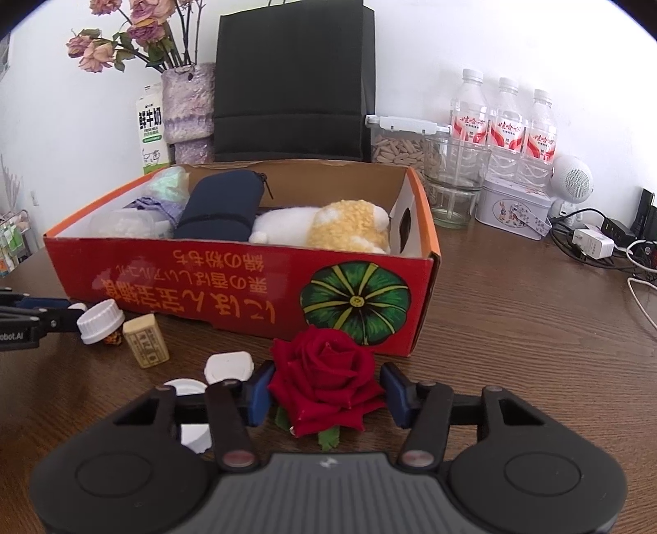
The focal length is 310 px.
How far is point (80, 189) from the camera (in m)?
0.783
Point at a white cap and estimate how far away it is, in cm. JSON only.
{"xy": [103, 318], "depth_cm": 17.6}
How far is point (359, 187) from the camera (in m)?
0.349
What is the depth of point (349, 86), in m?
0.349
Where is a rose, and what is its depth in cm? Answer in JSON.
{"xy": [325, 384], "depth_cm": 12.2}
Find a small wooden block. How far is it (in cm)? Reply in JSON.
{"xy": [142, 334], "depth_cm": 15.9}
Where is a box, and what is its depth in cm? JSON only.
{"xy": [498, 197], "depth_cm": 35.8}
